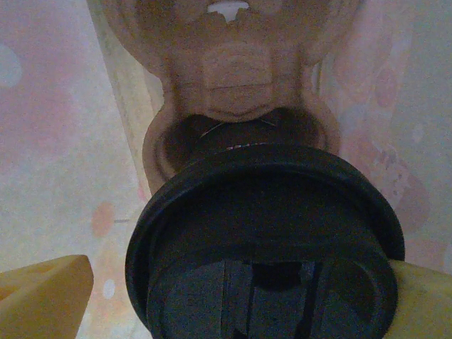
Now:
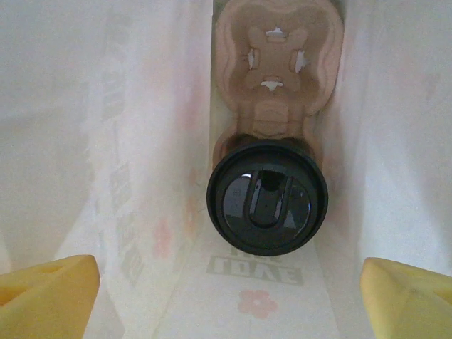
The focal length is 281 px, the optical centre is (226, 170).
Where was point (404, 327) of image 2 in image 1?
on the gripper
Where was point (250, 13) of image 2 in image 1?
out of view
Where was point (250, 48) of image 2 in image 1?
out of view
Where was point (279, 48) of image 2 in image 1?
out of view
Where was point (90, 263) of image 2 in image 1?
on the gripper
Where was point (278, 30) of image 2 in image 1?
out of view
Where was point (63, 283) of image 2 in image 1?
on the gripper
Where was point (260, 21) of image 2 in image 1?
out of view
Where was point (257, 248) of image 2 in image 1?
out of view
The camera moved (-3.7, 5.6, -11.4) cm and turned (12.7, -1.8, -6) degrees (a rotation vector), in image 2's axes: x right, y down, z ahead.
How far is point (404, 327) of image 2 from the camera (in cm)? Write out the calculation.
Same point in image 1: it moves with the camera, so can't triangulate
Depth by eye ≈ 7.3 cm
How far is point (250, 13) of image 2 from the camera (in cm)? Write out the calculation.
Same point in image 1: out of view, so can't triangulate
Depth by eye ≈ 24.2 cm
